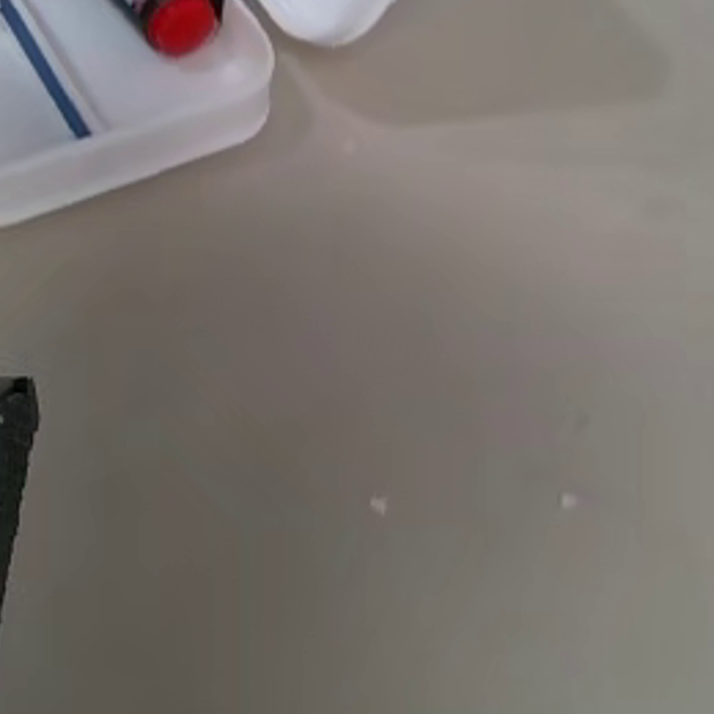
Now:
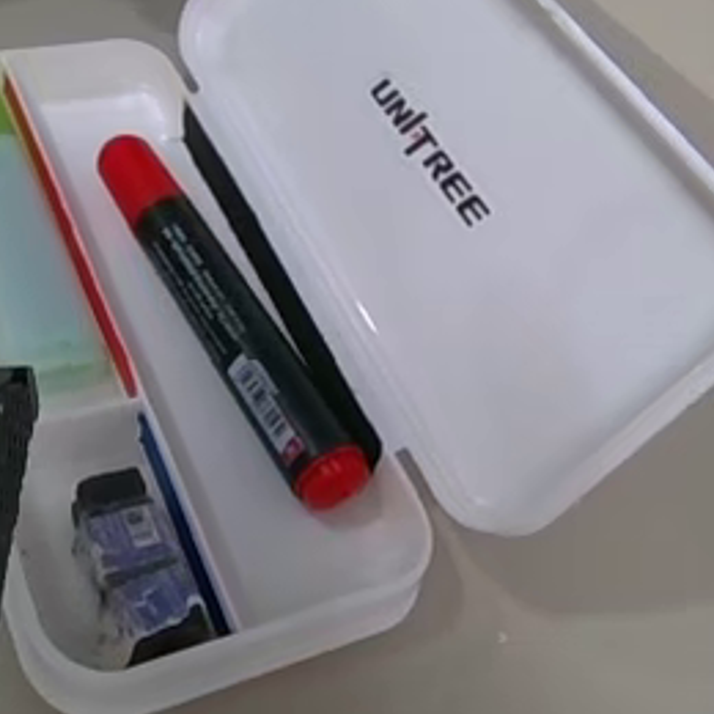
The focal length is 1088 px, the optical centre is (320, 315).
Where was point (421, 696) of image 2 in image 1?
[276, 194]
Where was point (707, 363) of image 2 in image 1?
out of view
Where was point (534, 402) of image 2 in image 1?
out of view
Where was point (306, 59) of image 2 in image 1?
out of view
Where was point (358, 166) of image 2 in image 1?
out of view
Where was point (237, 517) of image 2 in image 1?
[96, 65]
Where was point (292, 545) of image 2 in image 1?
[148, 83]
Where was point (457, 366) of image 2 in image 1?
out of view
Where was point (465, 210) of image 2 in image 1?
out of view
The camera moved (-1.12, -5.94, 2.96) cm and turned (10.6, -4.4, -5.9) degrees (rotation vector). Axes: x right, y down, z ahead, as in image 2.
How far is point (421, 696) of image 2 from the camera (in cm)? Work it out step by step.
In image 1: (276, 194)
Lens distortion: small
Corrected for the turn = (276, 194) rotated by (-10.6, 4.4, 5.9) degrees = (362, 396)
Parallax in y = 396 - 696 = -300 px
Pixels from centre = 396 - 315 = 81 px
Depth = (focal length * move down - pixels from centre * move ahead) / parallax = (1088 * (-5.94) - 81 * 2.96) / (-300) = (-6462.72 - 239.76) / (-300) = -6702.48 / (-300) = 22.3 cm
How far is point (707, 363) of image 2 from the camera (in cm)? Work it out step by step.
In image 1: out of view, so can't triangulate
Depth ≈ 19.9 cm
